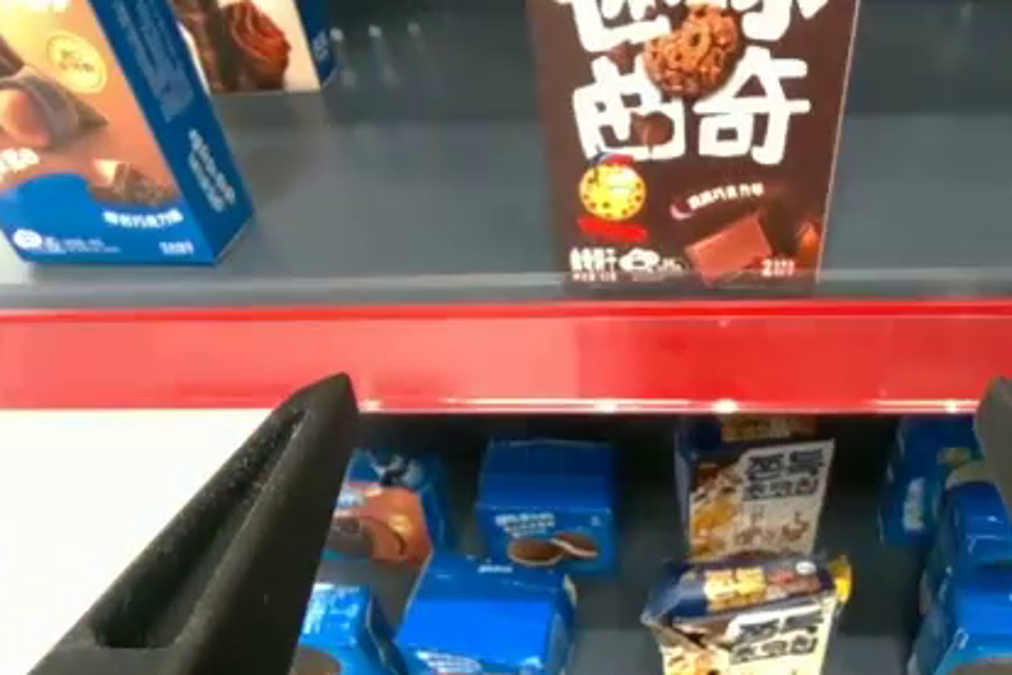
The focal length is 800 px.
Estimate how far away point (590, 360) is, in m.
0.287
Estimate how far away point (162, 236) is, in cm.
29.7
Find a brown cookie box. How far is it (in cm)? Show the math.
Position in the image: (693, 133)
Edges: (548, 145), (837, 145)
Size in the image = 837 - 548 = 289 px
Real size: about 8.7 cm
Depth = focal length * real size / size in the image = 800 * 8.7 / 289 = 24.1 cm
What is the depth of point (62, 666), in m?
0.075
